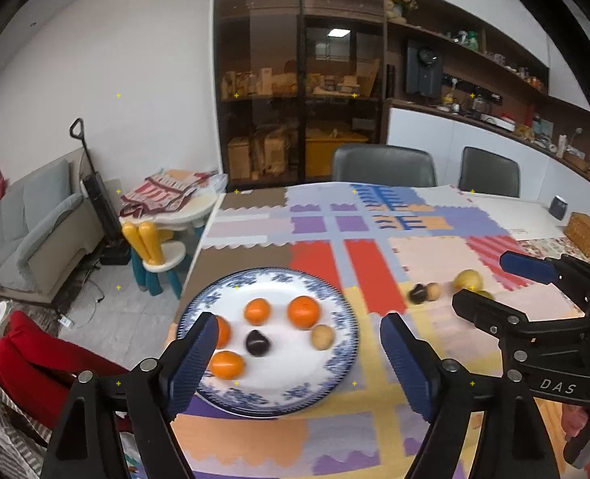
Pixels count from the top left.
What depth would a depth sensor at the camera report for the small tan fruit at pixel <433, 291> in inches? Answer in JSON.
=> {"result_in": 12.0}
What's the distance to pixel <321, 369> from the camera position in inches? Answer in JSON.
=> {"result_in": 9.1}
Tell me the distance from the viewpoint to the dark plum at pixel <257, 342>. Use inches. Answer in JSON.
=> {"result_in": 9.6}
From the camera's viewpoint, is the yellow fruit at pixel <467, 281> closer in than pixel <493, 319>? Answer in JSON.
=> {"result": false}
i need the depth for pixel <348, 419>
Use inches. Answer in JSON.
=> {"result_in": 7.5}
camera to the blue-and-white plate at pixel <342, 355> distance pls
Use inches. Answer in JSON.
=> {"result_in": 9.5}
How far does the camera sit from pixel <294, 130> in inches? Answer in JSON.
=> {"result_in": 48.8}
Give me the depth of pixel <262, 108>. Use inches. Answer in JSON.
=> {"result_in": 45.9}
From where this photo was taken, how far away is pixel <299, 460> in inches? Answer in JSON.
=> {"result_in": 6.1}
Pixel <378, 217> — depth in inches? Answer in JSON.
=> {"result_in": 20.6}
